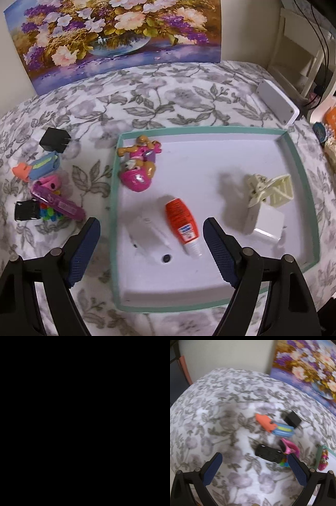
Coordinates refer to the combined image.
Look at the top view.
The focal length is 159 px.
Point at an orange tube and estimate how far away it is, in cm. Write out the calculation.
Location: (184, 225)
Opposite edges: (173, 234), (196, 223)
Size in pixels = √((196 − 173)² + (234 − 223)²) = 25 px
True size ≈ 2.8 cm
Depth = focal length × true size / size in pixels = 159 × 2.8 / 25 = 17.8 cm
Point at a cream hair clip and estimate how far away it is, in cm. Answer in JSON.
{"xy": [270, 189], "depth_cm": 13.4}
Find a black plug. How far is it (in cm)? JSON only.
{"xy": [55, 139], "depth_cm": 24.5}
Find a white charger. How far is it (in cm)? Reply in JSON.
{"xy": [265, 222], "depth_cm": 13.4}
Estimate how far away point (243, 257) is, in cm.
6.5
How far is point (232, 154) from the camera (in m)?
0.219
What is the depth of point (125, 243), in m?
0.187
